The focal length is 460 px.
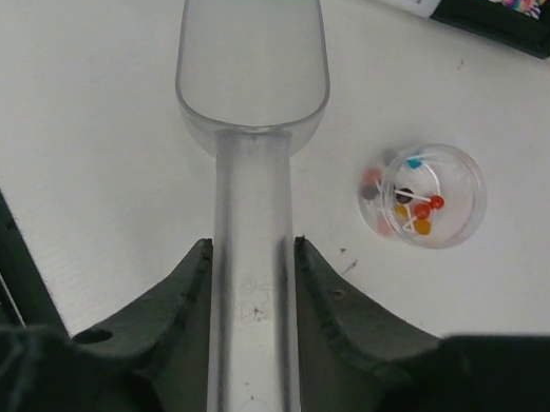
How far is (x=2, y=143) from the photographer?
13.47 inches

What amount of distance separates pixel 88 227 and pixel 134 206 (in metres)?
0.04

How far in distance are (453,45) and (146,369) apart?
1.446 feet

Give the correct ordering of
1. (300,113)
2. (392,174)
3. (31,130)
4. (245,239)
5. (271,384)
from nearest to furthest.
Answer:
(271,384)
(245,239)
(300,113)
(31,130)
(392,174)

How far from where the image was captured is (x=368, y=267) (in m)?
0.41

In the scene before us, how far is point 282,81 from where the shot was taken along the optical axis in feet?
0.53

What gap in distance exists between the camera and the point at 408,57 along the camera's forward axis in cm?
41.1

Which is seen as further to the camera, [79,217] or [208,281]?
[79,217]

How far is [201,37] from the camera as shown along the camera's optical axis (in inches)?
6.57

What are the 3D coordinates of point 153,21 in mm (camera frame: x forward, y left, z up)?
(363, 99, 150)

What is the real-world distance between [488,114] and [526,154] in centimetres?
5.5

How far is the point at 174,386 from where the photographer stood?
6.8cm

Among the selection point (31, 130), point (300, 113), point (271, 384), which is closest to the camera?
point (271, 384)

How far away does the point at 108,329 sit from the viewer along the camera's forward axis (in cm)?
7.7

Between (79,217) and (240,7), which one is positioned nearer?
(240,7)

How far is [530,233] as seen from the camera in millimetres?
441

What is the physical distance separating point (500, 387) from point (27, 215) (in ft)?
1.24

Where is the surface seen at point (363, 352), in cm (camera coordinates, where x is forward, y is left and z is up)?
(6.2, -1.2, -2.0)

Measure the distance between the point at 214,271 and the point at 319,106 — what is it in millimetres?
69

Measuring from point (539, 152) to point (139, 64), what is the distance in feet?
1.24

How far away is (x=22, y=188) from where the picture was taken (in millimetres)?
346

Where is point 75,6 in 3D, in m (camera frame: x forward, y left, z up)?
(0.350, 0.159, 0.158)

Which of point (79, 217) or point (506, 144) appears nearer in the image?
point (79, 217)
